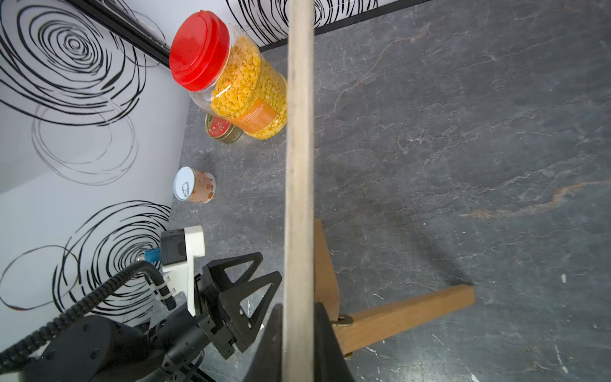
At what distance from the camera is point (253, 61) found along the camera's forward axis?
1.160 ft

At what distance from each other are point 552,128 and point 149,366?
20.82 inches

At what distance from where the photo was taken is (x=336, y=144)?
40.7 centimetres

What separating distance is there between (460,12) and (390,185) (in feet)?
0.884

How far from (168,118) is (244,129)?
378mm

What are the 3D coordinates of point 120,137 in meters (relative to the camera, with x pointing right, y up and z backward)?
(-0.484, 0.130, -0.554)

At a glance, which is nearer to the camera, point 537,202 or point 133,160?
point 537,202

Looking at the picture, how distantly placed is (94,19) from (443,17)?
73.5cm

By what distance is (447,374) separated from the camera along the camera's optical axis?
0.946ft

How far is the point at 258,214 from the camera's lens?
466mm

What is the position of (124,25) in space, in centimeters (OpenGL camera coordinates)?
(-45.2, 38.4, -52.7)

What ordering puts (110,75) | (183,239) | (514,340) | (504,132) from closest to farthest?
(183,239), (514,340), (504,132), (110,75)

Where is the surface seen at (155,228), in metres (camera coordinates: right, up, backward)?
(-0.453, -0.107, -0.643)

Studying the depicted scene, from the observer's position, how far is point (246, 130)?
44.1 centimetres

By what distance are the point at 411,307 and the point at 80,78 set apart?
0.755m

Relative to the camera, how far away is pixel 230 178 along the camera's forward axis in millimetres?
519

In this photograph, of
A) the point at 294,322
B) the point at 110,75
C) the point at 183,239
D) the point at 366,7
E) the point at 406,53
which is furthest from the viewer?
the point at 110,75

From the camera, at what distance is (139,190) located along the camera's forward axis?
0.600m

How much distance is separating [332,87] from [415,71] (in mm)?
143

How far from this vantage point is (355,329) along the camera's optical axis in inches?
6.45

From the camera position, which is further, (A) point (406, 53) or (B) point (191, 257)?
(A) point (406, 53)

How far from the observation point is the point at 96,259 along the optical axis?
52.7 cm

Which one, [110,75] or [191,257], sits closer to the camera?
[191,257]
